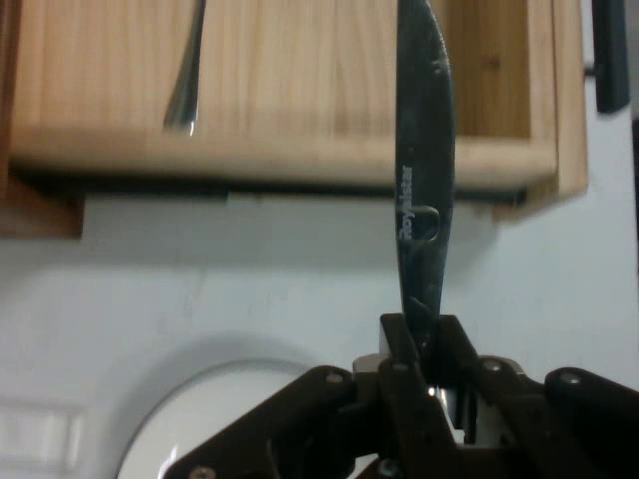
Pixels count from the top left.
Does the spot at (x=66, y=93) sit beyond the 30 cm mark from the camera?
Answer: Yes.
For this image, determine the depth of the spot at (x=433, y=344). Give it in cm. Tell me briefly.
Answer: The camera is separated from the spot at (x=433, y=344) by 17 cm.
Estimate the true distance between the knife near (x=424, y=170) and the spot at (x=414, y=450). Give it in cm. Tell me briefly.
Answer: Taking depth into account, the knife near (x=424, y=170) and the spot at (x=414, y=450) are 9 cm apart.
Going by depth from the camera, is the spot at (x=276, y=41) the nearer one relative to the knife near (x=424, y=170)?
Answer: No.
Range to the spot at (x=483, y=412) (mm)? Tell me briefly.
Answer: The spot at (x=483, y=412) is at a depth of 126 mm.
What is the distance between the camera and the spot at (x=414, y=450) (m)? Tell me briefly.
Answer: The estimated depth of the spot at (x=414, y=450) from the camera is 0.10 m.
